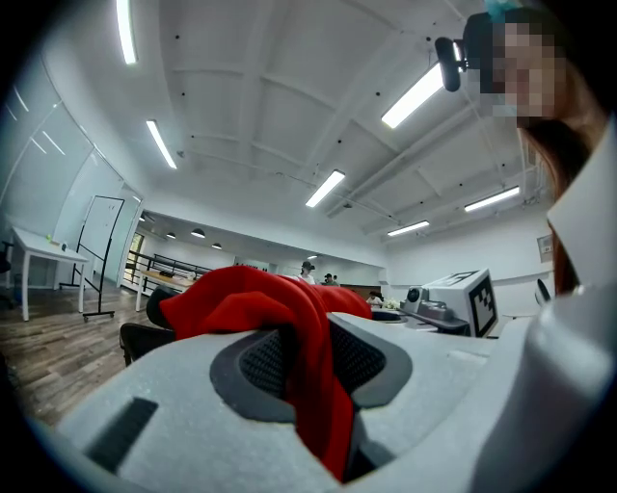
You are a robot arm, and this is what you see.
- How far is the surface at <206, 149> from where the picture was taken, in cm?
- 284.0 cm
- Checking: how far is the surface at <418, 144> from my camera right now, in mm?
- 1874 mm
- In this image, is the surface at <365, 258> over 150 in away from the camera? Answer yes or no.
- yes
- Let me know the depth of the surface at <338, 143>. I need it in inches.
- 99.1 in
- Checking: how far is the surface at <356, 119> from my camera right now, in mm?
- 1920 mm
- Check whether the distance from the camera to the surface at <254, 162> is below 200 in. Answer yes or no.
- yes
